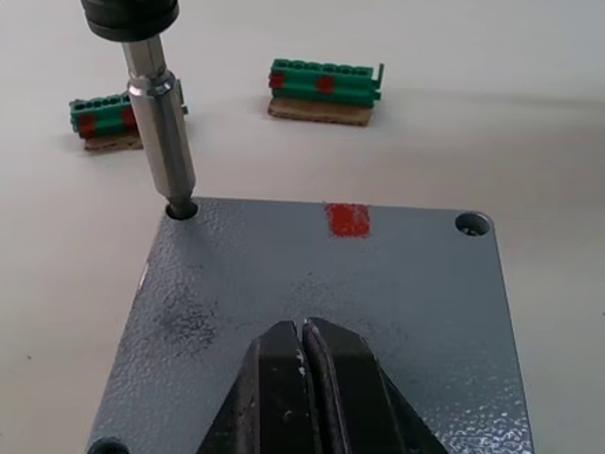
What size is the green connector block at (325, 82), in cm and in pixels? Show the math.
Physical span ≈ 4.7 cm
Edge pixels: (269, 79), (379, 86)
Span in the image = √((379 − 269)² + (86 − 79)²) = 110 px
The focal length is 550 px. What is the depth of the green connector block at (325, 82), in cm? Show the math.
Depth = focal length × physical span ÷ span in the image = 550 × 4.7 ÷ 110 = 23.5 cm
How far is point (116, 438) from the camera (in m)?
0.096
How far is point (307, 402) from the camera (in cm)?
7.3
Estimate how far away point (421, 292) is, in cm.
11.3
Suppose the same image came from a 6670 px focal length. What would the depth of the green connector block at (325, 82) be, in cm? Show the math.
Depth = focal length × physical span ÷ span in the image = 6670 × 4.7 ÷ 110 = 285.0 cm
